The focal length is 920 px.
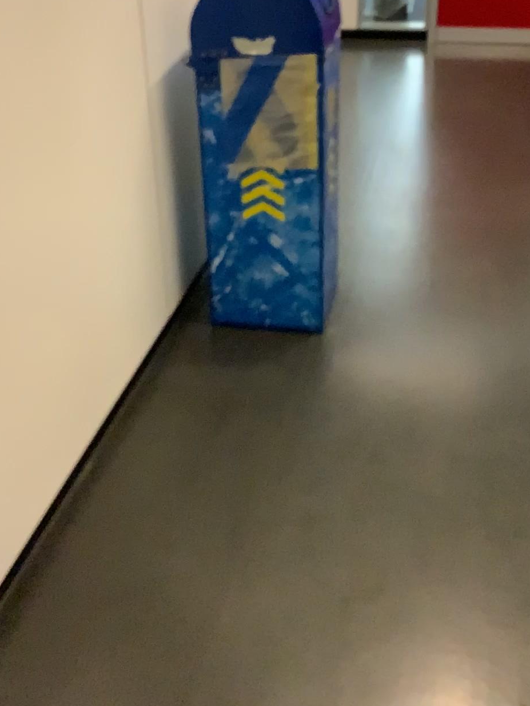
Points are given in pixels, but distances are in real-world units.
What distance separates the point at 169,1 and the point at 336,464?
1358 mm

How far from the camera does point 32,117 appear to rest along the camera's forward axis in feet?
5.93

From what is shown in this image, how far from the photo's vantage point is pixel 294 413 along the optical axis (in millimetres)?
2544

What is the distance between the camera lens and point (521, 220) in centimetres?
356

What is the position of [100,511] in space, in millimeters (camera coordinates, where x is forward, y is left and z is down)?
(2220, 383, 369)

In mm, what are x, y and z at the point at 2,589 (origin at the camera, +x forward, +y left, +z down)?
(1943, 532, 475)

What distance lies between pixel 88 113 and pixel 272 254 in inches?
33.9

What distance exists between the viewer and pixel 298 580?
2.02 metres

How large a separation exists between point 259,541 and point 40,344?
65 centimetres

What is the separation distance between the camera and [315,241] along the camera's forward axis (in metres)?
2.74

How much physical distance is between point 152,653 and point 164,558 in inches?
9.8

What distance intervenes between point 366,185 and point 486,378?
148 cm

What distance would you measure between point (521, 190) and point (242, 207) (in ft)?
5.26

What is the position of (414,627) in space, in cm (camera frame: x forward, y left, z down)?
(191, -30, 55)

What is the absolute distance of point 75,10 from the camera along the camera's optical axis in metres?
1.94

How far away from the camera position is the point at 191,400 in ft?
8.56

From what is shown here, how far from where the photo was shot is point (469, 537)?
212 cm

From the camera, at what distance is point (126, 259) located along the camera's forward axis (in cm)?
241
